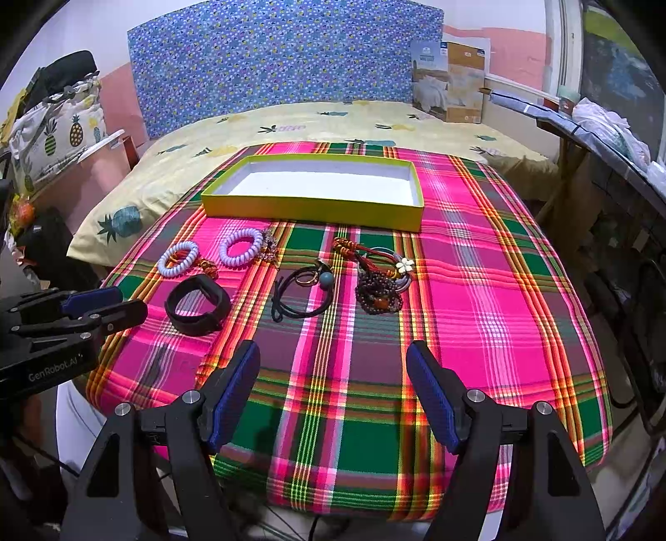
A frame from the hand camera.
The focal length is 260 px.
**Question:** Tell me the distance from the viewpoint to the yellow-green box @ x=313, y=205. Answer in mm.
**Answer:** about 276 mm

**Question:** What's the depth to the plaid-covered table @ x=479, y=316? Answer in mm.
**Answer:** about 196 mm

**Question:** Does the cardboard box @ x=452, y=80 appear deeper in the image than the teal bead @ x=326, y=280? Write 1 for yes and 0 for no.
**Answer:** 1

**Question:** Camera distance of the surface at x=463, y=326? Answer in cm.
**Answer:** about 19.1 cm

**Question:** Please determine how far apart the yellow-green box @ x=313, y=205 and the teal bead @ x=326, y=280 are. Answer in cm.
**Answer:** about 10.2 cm

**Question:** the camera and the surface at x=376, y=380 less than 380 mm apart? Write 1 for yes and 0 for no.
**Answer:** 1

